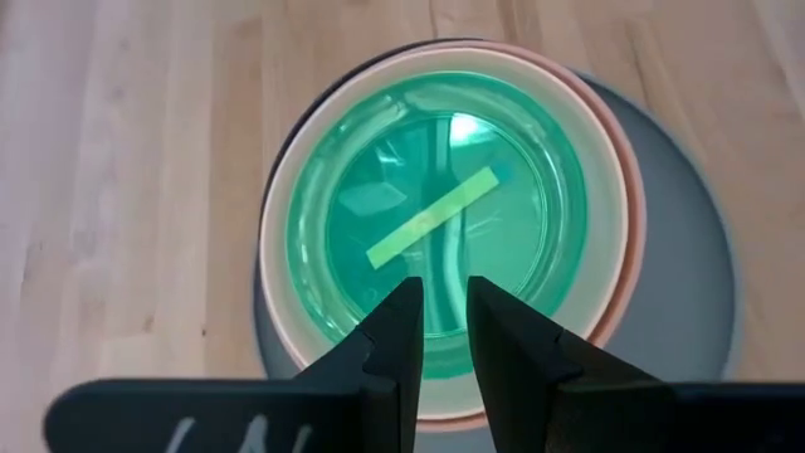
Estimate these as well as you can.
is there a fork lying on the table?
no, there isn't
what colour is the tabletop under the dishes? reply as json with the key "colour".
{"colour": "light brown"}
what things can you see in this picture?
a stack of round dishes with a see-through green one on top, a thin light green strip, a wooden surface and a black gripper.
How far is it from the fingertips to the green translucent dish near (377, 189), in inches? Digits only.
5.0
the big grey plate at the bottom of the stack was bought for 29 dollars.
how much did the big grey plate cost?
the big grey plate cost 29 dollars.
